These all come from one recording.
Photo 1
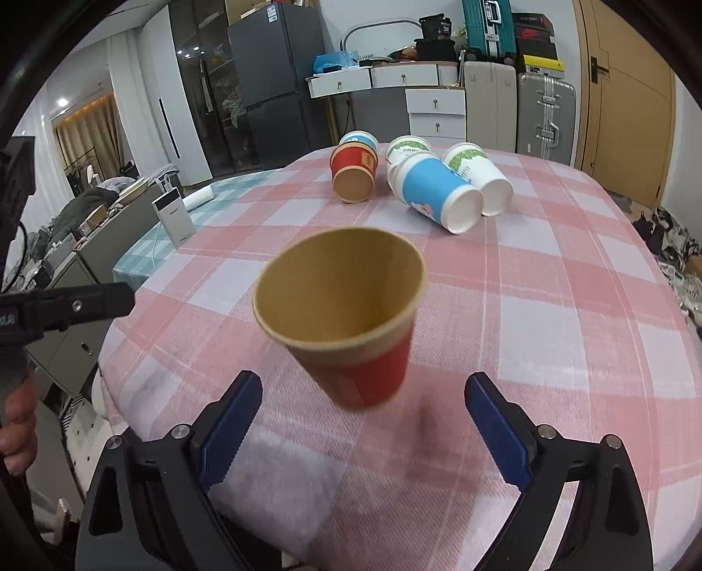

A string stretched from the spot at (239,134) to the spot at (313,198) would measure 88.9 in.
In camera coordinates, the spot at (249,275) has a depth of 10.5 in.
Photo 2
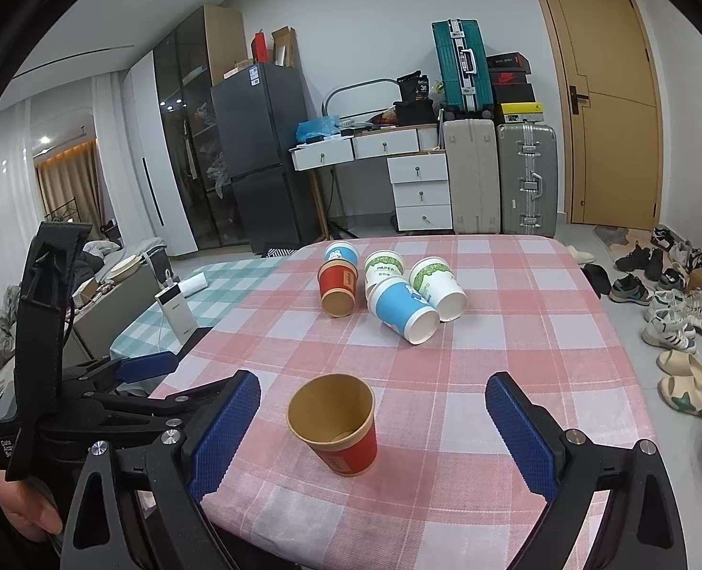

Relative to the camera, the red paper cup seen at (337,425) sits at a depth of 10.6 in.
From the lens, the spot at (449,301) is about 15.4 in away.
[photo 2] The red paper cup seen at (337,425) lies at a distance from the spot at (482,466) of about 5.9 in.
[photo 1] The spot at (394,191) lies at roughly 11.6 in from the camera.
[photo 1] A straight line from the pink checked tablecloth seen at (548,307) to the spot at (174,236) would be 27.7 in long.
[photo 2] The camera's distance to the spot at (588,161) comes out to 59.3 in.
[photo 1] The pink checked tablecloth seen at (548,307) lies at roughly 7.2 in from the camera.
